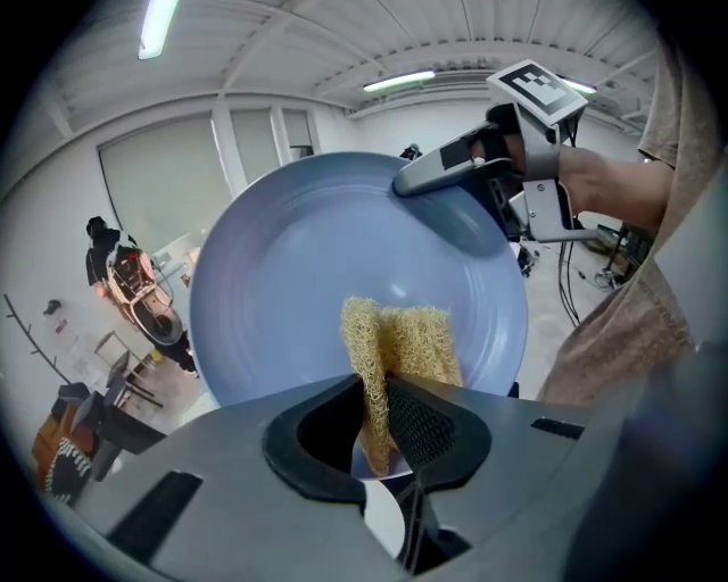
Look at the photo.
1. From the camera's point of view, which is nearer: the spot at (x=259, y=150) or the spot at (x=354, y=144)?
spot at (x=259, y=150)
2. Check the photo: how much farther is the spot at (x=332, y=140) than the spot at (x=248, y=161)? [metres]
1.08
3. distance camera the spot at (x=231, y=186)
[metres]
1.86
